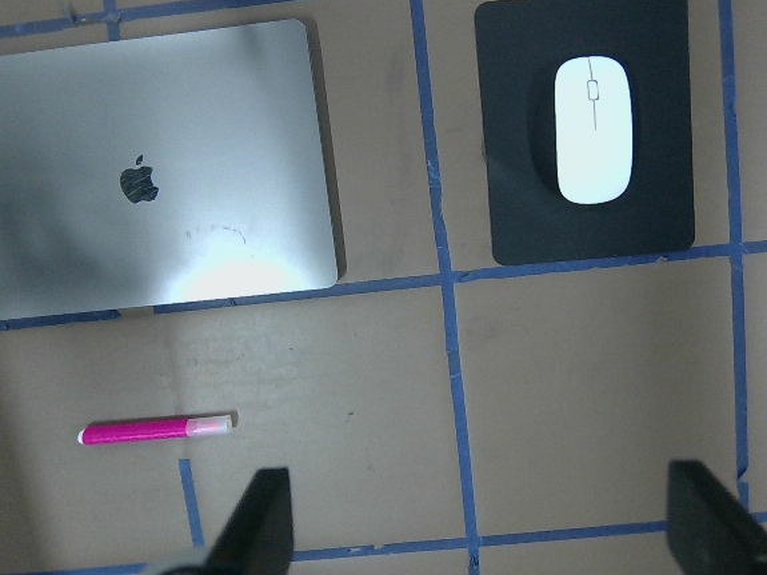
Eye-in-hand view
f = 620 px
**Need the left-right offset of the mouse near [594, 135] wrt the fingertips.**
From here, 4.4 inches right.

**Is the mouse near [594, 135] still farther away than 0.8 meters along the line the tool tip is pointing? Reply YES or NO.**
NO

